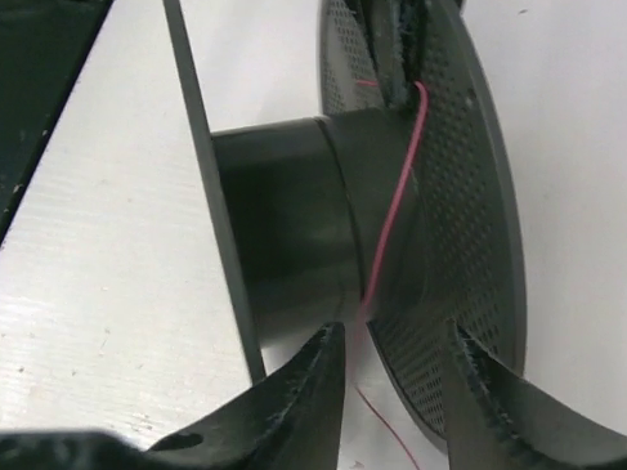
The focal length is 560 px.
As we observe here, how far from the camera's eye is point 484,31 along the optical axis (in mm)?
358

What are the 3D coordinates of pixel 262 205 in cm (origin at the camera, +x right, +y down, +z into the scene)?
(-1.5, -0.9, 17.1)

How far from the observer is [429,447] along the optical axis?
0.275 metres

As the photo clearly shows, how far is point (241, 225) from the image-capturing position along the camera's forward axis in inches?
6.70

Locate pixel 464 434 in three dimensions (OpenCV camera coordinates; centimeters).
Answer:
(2.9, 3.8, 10.1)

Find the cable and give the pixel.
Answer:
(392, 210)

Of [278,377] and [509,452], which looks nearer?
[509,452]

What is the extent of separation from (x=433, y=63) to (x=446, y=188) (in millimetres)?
33

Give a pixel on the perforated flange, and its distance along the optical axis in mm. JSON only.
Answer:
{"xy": [467, 227], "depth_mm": 143}

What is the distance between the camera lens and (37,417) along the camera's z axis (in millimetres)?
313

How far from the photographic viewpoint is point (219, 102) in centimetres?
36.8

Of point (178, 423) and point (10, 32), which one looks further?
point (10, 32)

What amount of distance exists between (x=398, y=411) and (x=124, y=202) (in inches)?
7.98

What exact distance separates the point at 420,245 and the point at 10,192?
288 mm

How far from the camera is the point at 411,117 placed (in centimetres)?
16.3

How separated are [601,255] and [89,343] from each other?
11.45 inches

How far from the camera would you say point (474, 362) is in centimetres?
10.7

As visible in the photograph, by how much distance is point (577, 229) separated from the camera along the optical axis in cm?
30.2

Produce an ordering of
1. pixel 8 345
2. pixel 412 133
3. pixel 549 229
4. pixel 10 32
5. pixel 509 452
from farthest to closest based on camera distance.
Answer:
pixel 10 32 > pixel 8 345 > pixel 549 229 > pixel 412 133 > pixel 509 452
